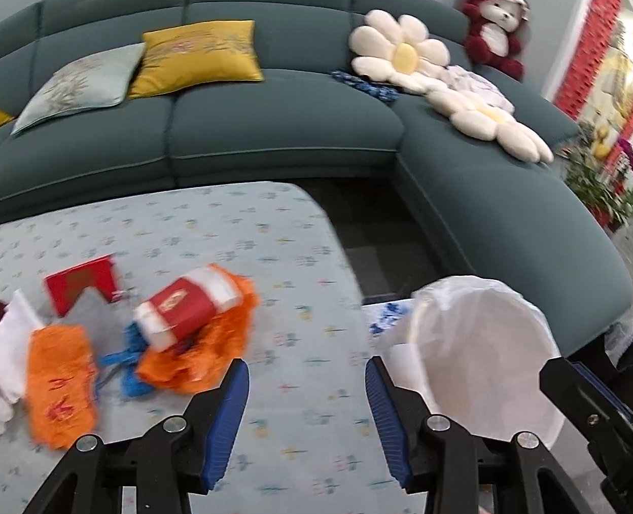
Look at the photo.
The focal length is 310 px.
depth of the surface at x=168, y=174 (cm) ... 78.6
farther one between the surface at x=324, y=40 and the surface at x=175, y=326 ... surface at x=324, y=40
the surface at x=534, y=342 to the surface at x=168, y=174 dist (cm) ... 91.3
the surface at x=150, y=208 depth (cm) ... 40.6
d(the surface at x=324, y=40, the surface at x=175, y=326) (cm) ... 131.8
camera depth of the surface at x=344, y=295 (cm) ... 35.8
